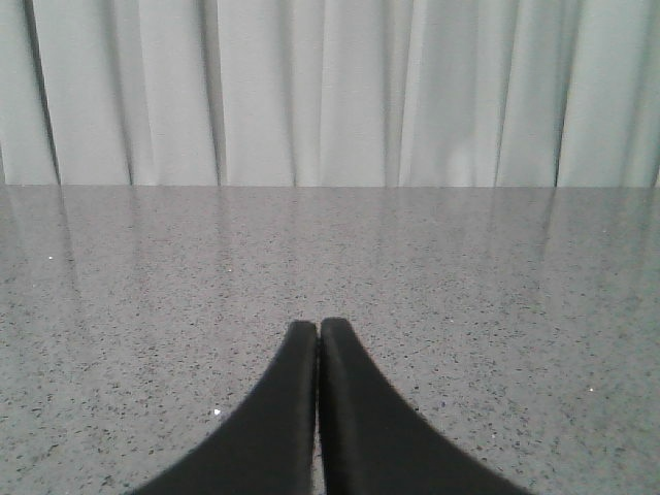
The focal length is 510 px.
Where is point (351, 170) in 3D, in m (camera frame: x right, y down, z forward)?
(0.049, -0.082, 0.766)

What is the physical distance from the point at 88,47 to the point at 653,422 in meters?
0.761

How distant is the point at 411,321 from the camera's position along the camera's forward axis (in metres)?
0.393

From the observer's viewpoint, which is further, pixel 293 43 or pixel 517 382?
pixel 293 43

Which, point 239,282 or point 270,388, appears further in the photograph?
point 239,282

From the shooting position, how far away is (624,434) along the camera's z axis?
27.7 cm

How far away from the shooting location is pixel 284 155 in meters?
0.760

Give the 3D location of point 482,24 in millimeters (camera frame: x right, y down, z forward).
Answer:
(228, -280, 716)

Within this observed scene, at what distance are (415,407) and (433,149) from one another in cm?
51.9

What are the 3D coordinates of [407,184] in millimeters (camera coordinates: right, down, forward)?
(135, -62, 769)

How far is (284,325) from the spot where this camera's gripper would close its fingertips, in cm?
27.1

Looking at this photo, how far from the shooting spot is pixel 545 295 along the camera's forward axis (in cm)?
43.4

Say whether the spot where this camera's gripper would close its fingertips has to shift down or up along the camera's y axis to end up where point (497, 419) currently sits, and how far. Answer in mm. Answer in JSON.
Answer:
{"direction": "down", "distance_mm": 79}

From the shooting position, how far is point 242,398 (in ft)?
1.006

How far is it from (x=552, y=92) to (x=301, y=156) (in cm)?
37.0

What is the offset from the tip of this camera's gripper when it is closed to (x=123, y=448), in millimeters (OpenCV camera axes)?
(-102, 87, 148)

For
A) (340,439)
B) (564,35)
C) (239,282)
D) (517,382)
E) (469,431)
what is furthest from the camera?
(564,35)

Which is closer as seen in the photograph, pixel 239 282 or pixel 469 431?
pixel 469 431

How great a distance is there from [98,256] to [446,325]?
0.347 metres

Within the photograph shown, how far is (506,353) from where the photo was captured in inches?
13.83

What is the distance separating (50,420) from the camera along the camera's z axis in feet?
0.944

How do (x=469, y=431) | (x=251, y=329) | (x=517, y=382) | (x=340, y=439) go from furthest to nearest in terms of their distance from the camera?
(x=251, y=329) → (x=517, y=382) → (x=469, y=431) → (x=340, y=439)

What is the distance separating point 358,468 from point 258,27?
714 mm

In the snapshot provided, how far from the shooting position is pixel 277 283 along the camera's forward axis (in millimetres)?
456

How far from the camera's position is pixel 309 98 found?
0.743 meters

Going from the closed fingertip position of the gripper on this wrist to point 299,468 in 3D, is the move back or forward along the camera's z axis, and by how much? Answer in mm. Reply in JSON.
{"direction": "back", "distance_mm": 58}

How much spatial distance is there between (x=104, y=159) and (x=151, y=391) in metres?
0.543
